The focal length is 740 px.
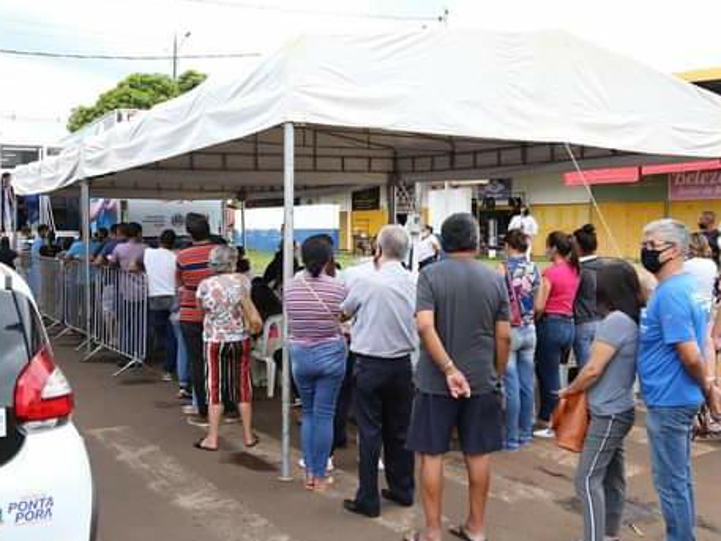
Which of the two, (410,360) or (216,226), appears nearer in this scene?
(410,360)

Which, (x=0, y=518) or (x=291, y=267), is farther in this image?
(x=291, y=267)

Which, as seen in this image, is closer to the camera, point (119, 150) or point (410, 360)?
point (410, 360)

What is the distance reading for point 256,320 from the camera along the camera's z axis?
568 cm

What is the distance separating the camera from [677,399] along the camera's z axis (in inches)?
134

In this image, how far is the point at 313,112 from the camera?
4872 mm

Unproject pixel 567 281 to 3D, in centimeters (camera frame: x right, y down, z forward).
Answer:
(173, 9, 611)

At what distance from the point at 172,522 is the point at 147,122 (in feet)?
13.4

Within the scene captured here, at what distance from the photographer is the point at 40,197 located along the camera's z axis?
1701 cm

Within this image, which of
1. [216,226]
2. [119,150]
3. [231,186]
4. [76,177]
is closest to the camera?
[119,150]

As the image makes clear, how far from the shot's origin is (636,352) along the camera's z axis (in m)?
3.56

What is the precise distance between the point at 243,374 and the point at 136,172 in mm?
5609

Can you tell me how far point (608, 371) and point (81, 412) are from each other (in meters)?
5.44

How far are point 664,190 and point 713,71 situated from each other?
16.6 feet

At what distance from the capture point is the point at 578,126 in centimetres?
601

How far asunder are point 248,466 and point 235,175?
5.95m

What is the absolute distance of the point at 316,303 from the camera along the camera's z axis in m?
4.78

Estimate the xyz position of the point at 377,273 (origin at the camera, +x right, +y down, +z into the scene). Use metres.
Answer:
(0.11, 0.02, 4.53)

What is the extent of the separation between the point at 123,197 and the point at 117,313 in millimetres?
4076

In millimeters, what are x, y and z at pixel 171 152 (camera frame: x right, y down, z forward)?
(-1677, -1055, 6690)

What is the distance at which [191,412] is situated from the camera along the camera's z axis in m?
7.16

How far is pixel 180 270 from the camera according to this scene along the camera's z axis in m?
6.83

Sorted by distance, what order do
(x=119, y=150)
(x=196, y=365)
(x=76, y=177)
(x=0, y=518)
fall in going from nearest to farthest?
(x=0, y=518), (x=196, y=365), (x=119, y=150), (x=76, y=177)
